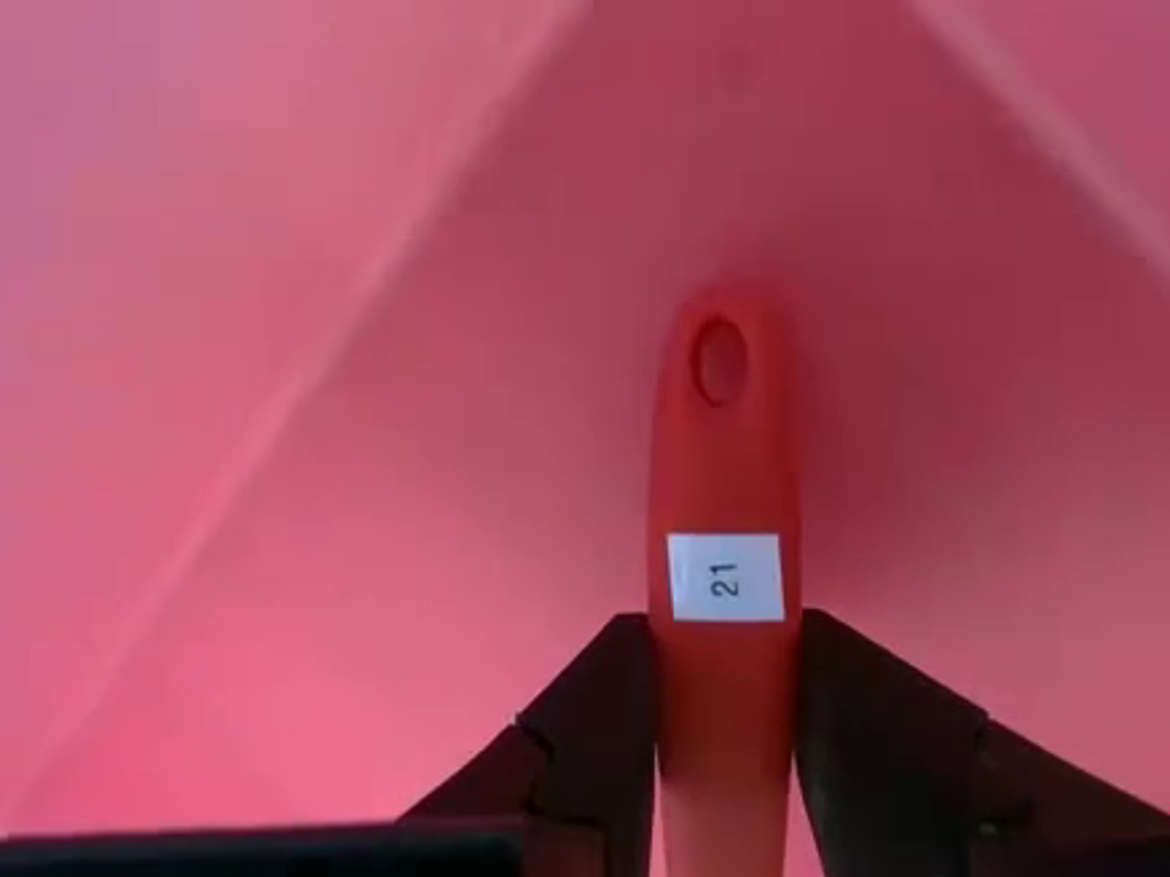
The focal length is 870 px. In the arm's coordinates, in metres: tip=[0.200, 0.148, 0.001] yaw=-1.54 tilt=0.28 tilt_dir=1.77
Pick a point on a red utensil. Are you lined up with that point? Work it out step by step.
Red utensil: pixel (723, 510)
Spot straight below the gripper: (718, 642)
Error right in the picture ≈ 0.001 m
Error up in the picture ≈ 0.021 m
Picture right, in the arm's axes = (cos(yaw), sin(yaw)) = (cos(-1.54), sin(-1.54)) = (0.031, -1.000)
Picture up, in the arm's axes = (-sin(yaw), cos(yaw)) = (1.000, 0.031)
Move = error right * picture right + error up * picture up = 0.001 * (0.031, -1.000) + 0.021 * (1.000, 0.031) = (0.021, 0.000) m
Target = tip + move = (0.200, 0.148) + (0.021, 0.000) = (0.221, 0.148) m
Length of the move = sqrt(0.021^2 + 0.000^2) = 0.021 m
Lined up (within 0.02 m)? 0.021 >= 0.02, so no
